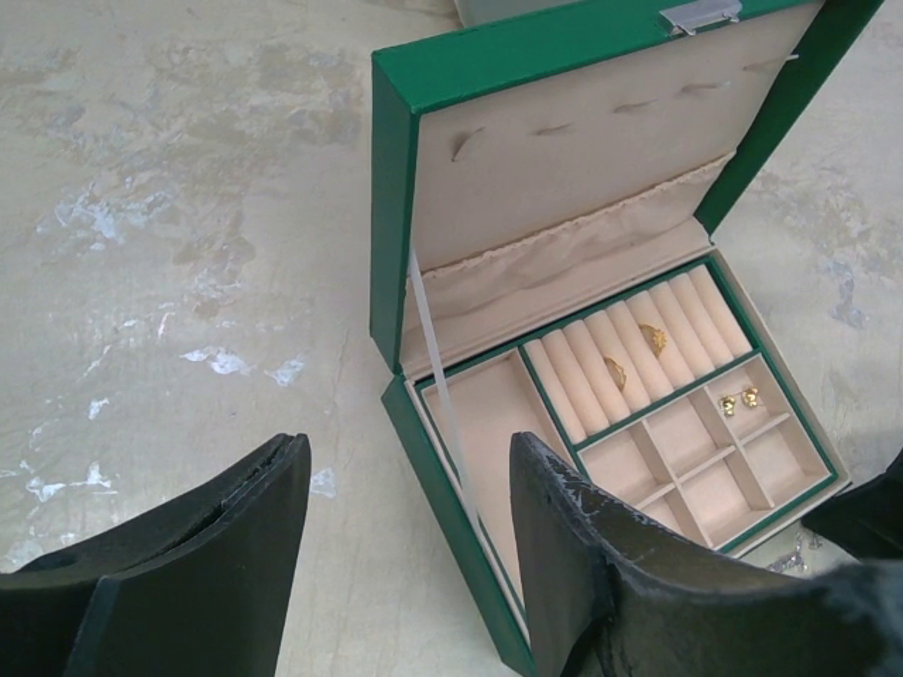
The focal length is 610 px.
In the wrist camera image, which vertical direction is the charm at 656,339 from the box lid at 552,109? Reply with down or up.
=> down
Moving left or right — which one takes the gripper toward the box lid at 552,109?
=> right
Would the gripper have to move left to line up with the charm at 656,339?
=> no
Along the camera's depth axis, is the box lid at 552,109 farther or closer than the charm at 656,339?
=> closer
